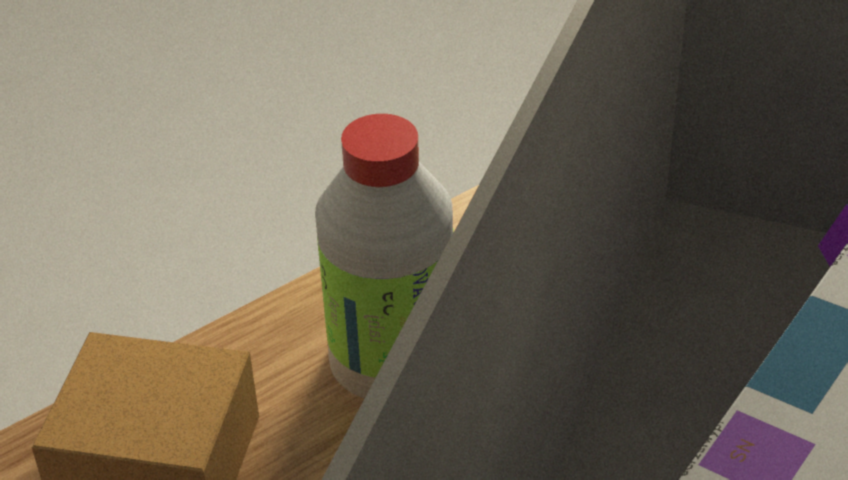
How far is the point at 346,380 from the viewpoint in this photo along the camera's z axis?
65.6 centimetres

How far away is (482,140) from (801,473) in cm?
137.5

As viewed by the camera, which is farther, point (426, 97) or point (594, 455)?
point (426, 97)

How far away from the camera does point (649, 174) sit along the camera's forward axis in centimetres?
67.6

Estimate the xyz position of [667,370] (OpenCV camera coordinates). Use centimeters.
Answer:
(10.5, 5.6, 66.0)

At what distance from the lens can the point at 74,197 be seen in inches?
67.62

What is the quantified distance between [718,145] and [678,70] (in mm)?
45

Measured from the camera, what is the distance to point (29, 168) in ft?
5.769

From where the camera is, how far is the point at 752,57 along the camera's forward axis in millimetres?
675

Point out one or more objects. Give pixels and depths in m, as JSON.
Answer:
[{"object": "box", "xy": [149, 413], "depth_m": 0.598}]

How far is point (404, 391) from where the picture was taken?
14.66 inches

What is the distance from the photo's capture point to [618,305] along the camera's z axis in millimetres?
673

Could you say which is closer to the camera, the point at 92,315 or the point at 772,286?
the point at 772,286

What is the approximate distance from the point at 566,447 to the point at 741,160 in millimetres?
176

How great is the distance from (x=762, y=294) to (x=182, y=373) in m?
0.264

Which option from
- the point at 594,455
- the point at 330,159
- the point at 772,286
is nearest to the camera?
the point at 594,455

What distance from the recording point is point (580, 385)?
622mm

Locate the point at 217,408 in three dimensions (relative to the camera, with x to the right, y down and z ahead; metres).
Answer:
(-0.081, 0.066, 0.599)
